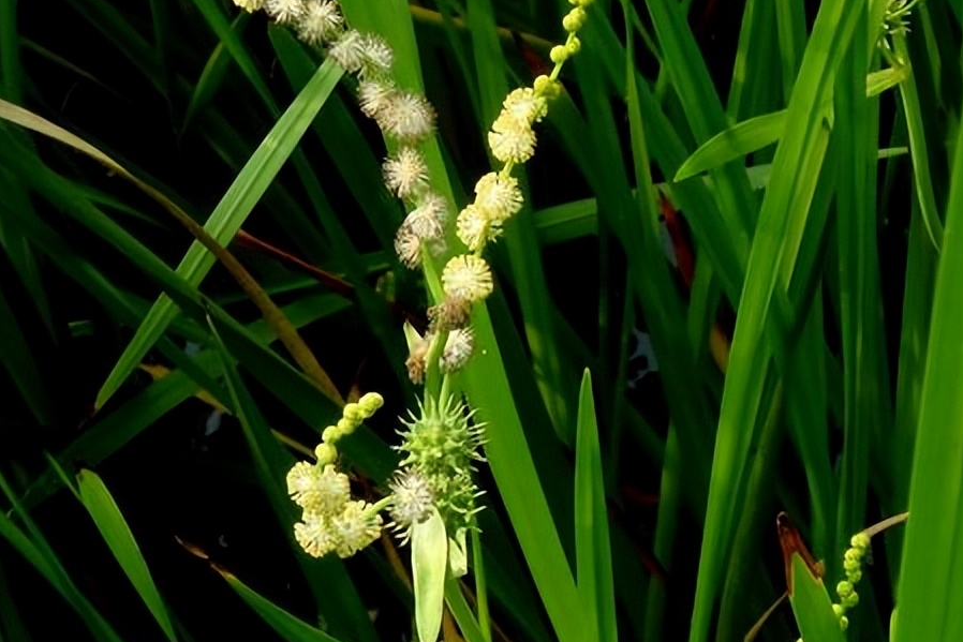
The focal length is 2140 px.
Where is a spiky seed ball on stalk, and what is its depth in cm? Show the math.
Location: (444, 456)
Edges: (430, 398), (461, 526)
Apparent span = √((461 − 430)² + (526 − 398)²) = 132 px
Actual span ≈ 2.6 cm
Distance = focal length × actual span / apparent span = 2140 × 2.6 / 132 = 42.2 cm
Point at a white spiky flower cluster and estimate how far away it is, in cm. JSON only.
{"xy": [490, 202], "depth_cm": 41.5}
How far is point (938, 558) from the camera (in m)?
0.34
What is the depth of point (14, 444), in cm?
58.3
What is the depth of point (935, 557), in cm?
34.4
